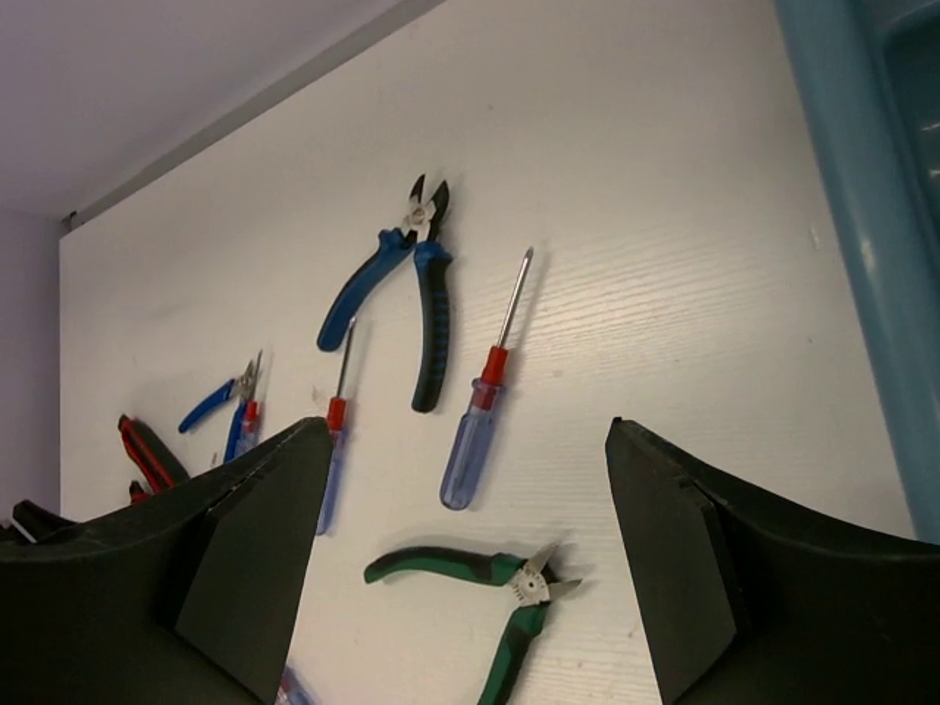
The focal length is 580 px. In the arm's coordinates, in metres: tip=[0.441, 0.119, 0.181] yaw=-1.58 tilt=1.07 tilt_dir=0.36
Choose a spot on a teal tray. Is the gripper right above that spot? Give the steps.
Teal tray: at (867, 221)
Spot straight below the gripper: (665, 419)
Error right in the image ≈ 0.089 m
Error up in the image ≈ 0.062 m
Image right, in the arm's axes = (cos(yaw), sin(yaw)) = (cos(-1.58), sin(-1.58)) = (-0.009, -1.000)
Image up, in the arm's axes = (-sin(yaw), cos(yaw)) = (1.000, -0.009)
Move = error right × image right + error up × image up = 0.089 × (-0.009, -1.000) + 0.062 × (1.000, -0.009) = (0.061, -0.090) m
Target = tip + move = (0.441, 0.119) + (0.061, -0.090) = (0.502, 0.029) m
Distance to move = √(0.061² + (-0.090)²) = 0.109 m
Lined up (within 0.02 m)? 0.109 ≥ 0.02, so no
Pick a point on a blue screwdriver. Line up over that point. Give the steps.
Blue screwdriver: at (485, 404)
Spot straight below the gripper: (665, 419)
Error right in the image ≈ -0.099 m
Error up in the image ≈ 0.009 m
Image right, in the arm's axes = (cos(yaw), sin(yaw)) = (cos(-1.58), sin(-1.58)) = (-0.009, -1.000)
Image up, in the arm's axes = (-sin(yaw), cos(yaw)) = (1.000, -0.009)
Move = error right × image right + error up × image up = -0.099 × (-0.009, -1.000) + 0.009 × (1.000, -0.009) = (0.010, 0.099) m
Target = tip + move = (0.441, 0.119) + (0.010, 0.099) = (0.451, 0.218) m
Distance to move = √(0.010² + 0.099²) = 0.100 m
Lined up before the move (within 0.02 m)? 0.100 ≥ 0.02, so no
